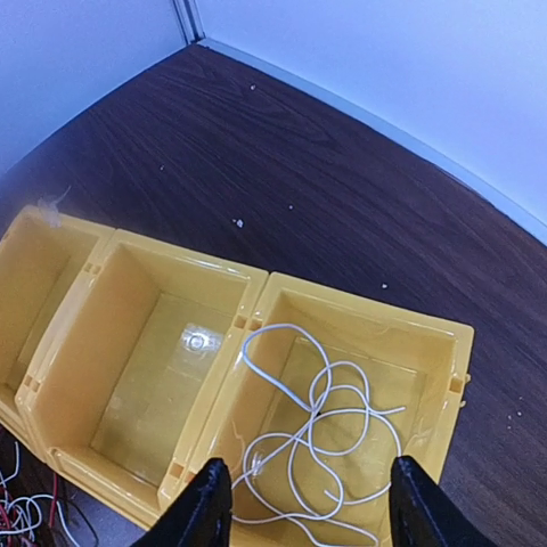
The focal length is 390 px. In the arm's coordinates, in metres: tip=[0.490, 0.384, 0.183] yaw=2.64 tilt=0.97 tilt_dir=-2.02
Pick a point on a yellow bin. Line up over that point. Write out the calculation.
Yellow bin: at (414, 356)
Going straight down, the gripper lands at: (330, 482)
Offset right in the picture ≈ 0.057 m
Offset up in the picture ≈ 0.076 m
Picture right, in the arm's axes = (cos(yaw), sin(yaw)) = (cos(2.64), sin(2.64)) = (-0.877, 0.481)
Picture up, in the arm's axes = (-sin(yaw), cos(yaw)) = (-0.481, -0.877)
Move = offset right × picture right + offset up × picture up = 0.057 × (-0.877, 0.481) + 0.076 × (-0.481, -0.877) = (-0.087, -0.039) m
Goal = tip + move = (0.490, 0.384) + (-0.087, -0.039) = (0.403, 0.345) m
Distance to move = √((-0.087)² + (-0.039)²) = 0.095 m
Lined up before the move (within 0.02 m)? 0.095 ≥ 0.02, so no
